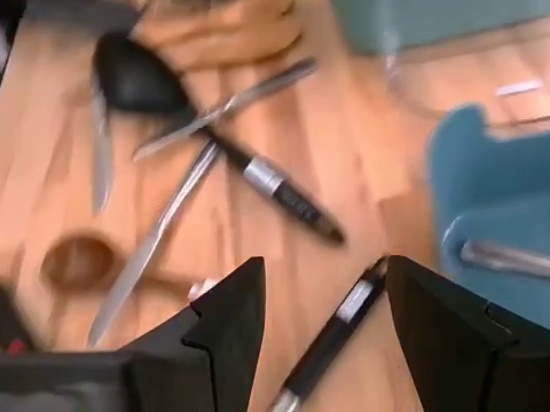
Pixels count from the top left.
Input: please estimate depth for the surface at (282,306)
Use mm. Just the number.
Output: 298
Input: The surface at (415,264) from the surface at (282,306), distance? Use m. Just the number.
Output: 0.215
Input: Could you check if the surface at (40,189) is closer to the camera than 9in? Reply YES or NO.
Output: NO
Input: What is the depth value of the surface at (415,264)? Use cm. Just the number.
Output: 9.5
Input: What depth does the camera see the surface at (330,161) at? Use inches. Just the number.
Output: 13.7
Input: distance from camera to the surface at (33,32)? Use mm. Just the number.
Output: 585
